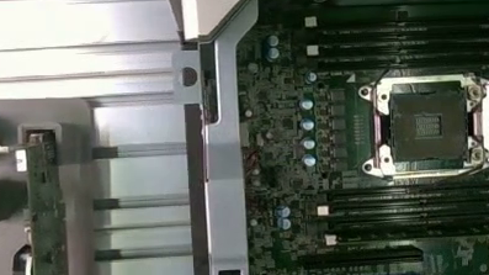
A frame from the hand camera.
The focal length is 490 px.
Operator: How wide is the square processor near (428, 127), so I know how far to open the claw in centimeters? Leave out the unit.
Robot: 5.8
